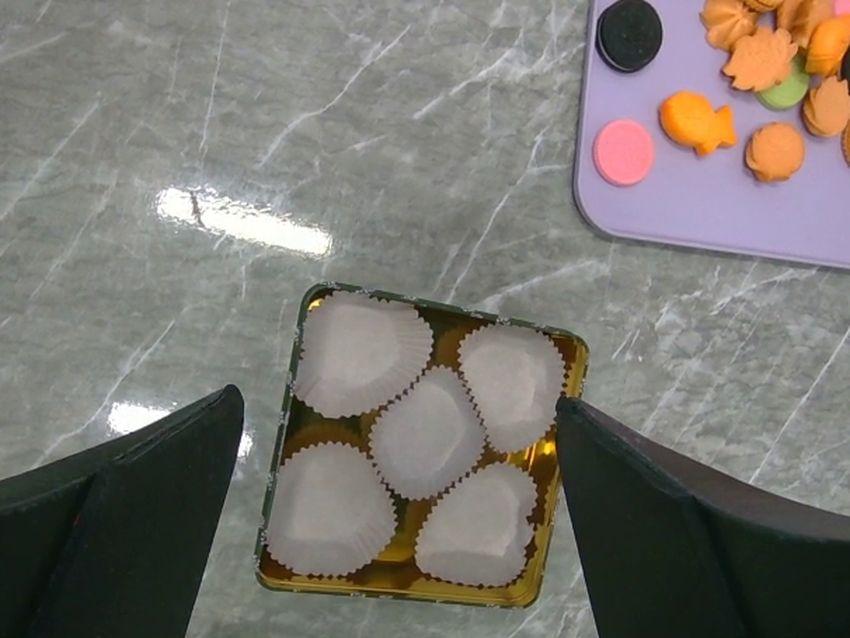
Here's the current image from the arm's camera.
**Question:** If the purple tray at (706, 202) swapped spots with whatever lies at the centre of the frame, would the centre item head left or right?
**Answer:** right

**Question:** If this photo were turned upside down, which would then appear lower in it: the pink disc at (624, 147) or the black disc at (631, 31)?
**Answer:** the black disc

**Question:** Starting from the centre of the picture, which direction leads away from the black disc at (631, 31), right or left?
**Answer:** left

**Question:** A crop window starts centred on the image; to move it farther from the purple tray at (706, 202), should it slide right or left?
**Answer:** left

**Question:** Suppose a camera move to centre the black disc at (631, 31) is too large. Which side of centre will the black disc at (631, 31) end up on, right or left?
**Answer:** left

